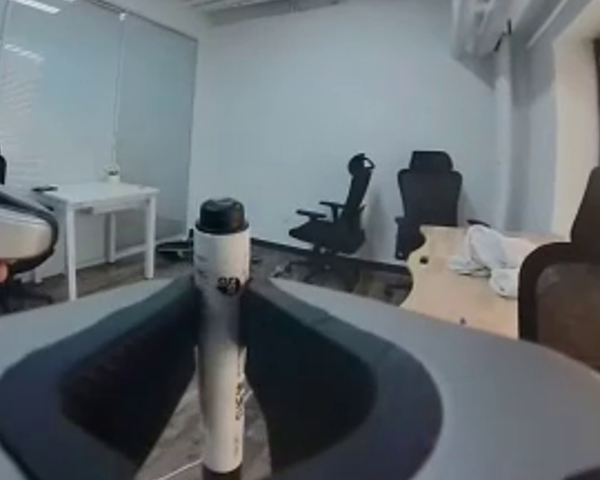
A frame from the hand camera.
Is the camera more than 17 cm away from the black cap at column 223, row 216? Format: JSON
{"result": false}

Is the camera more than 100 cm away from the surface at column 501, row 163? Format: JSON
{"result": true}

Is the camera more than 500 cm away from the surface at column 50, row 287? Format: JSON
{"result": false}

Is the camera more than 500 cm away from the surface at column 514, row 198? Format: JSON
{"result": false}

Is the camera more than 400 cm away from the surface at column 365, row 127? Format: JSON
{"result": false}

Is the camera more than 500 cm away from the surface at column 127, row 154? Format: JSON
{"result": false}

